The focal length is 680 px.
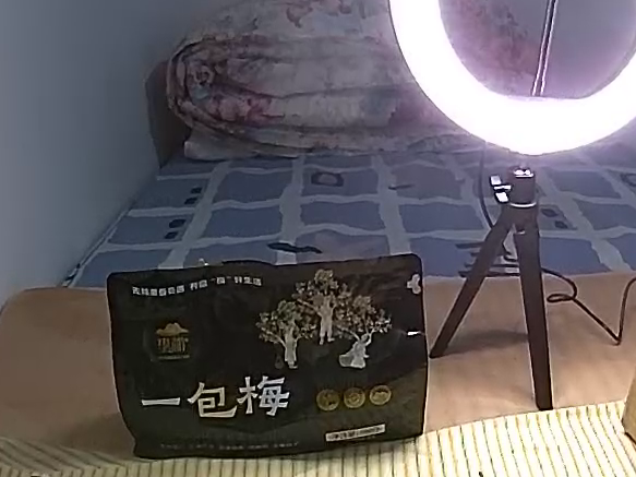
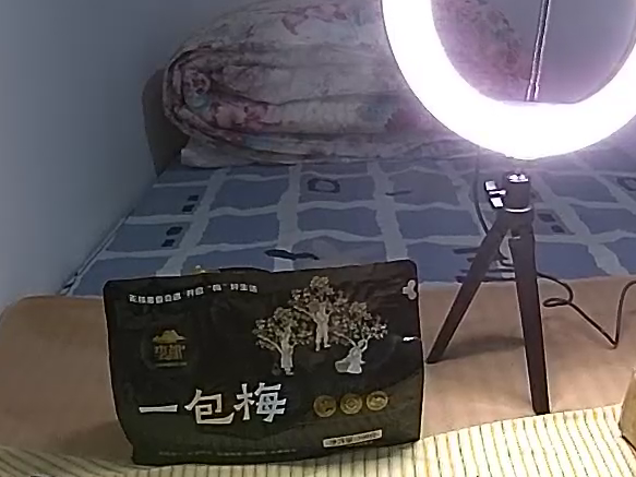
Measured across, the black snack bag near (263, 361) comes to 5.9in.
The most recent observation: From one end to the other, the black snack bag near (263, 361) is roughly 9.3in.
